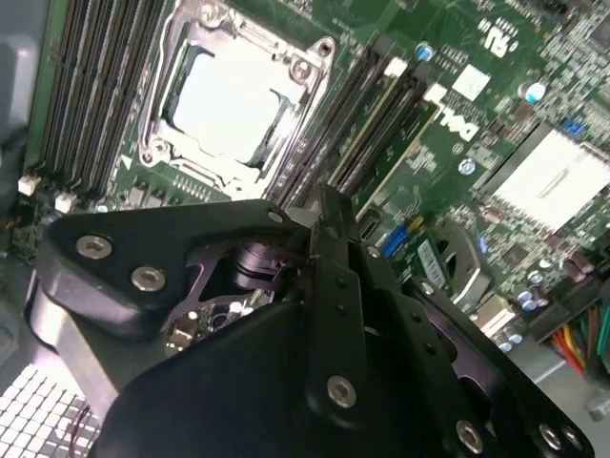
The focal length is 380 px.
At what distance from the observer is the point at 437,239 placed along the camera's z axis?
185 mm

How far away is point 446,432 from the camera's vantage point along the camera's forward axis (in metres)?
0.065

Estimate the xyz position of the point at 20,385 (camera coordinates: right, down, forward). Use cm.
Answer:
(-14.9, 8.4, 19.7)

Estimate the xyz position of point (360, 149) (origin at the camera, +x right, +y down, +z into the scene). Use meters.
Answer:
(0.029, -0.039, 0.191)

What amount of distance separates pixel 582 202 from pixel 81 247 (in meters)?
0.219

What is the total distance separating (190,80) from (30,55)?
0.259 feet

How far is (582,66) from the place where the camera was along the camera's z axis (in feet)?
0.553

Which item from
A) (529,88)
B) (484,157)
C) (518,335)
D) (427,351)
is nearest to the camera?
(427,351)

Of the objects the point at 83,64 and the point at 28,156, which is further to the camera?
the point at 28,156

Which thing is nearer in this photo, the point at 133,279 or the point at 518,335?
the point at 133,279

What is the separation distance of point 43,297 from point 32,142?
17.5cm

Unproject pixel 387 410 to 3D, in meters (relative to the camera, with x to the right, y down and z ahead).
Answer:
(0.016, 0.035, 0.071)

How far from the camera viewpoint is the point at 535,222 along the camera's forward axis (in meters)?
0.204

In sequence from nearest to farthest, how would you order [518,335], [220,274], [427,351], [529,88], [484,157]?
[427,351], [220,274], [529,88], [484,157], [518,335]

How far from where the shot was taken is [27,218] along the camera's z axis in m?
0.230

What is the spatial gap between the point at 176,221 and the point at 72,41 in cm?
14.2

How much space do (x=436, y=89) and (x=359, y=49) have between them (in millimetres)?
40

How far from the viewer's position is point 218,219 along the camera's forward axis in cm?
10.2

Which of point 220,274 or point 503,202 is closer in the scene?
point 220,274

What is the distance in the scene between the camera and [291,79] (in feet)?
0.573

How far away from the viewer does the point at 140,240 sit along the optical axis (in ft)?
0.265

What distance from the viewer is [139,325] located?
0.069 meters

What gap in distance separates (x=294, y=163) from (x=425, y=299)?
4.24 inches
